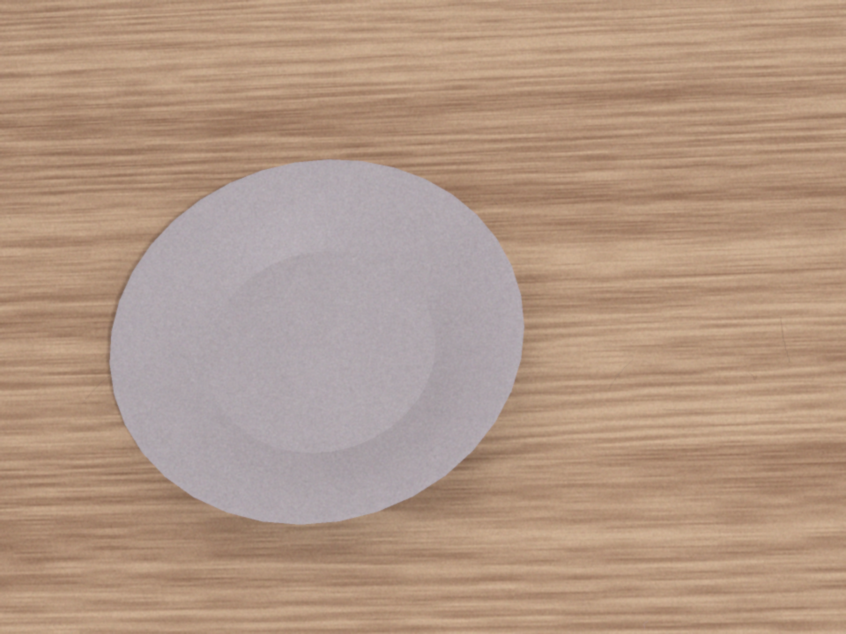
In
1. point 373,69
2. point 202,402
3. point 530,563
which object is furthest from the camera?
point 373,69

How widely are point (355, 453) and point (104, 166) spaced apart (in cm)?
19.3

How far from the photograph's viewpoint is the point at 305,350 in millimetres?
618

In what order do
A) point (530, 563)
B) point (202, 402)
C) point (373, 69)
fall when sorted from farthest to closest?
point (373, 69)
point (202, 402)
point (530, 563)

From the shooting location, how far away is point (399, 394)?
60.5 centimetres

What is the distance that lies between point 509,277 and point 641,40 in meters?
0.154

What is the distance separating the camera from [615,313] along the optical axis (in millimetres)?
620

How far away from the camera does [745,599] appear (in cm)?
55.5

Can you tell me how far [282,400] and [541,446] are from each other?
107 mm

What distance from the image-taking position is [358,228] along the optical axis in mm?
641

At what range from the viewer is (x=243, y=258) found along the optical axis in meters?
0.639

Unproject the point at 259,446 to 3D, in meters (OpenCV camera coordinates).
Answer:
(-0.066, 0.052, 0.597)

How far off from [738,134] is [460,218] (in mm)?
135

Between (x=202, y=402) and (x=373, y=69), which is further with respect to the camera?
(x=373, y=69)

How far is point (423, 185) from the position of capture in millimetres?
636

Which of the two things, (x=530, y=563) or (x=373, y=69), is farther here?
(x=373, y=69)

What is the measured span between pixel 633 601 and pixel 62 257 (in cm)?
29.1

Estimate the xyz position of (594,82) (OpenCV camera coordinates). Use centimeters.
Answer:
(7.9, -10.8, 68.1)

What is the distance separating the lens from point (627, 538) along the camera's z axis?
0.570 m

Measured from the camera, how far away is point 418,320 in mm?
621

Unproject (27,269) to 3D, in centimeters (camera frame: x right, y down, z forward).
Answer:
(-17.4, -2.1, 65.5)

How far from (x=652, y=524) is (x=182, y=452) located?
0.609 ft
